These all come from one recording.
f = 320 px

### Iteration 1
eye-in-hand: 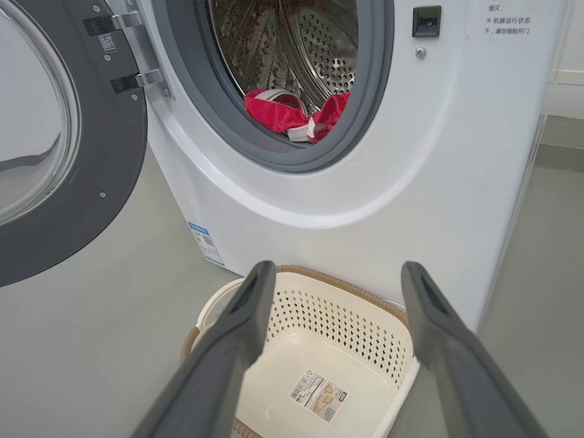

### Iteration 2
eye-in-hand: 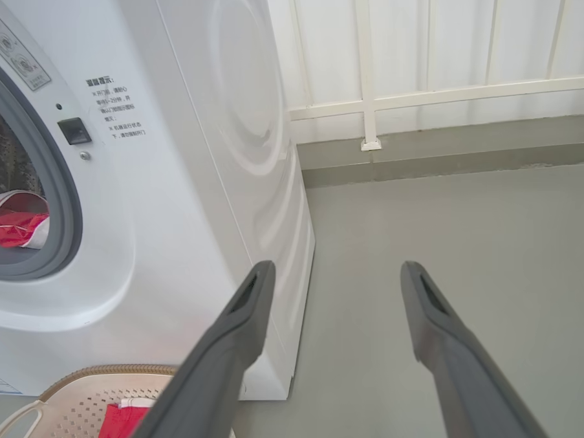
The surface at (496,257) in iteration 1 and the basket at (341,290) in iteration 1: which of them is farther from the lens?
the basket at (341,290) in iteration 1

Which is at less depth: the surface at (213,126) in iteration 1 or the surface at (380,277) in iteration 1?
the surface at (380,277) in iteration 1

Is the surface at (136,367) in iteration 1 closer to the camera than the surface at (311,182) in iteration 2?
yes

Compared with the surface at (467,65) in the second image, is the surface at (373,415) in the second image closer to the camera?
yes

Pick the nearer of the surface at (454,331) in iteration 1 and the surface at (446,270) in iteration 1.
the surface at (454,331) in iteration 1

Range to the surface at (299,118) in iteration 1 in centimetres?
~51.3 cm

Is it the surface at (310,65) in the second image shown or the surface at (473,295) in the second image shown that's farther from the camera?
the surface at (310,65) in the second image shown

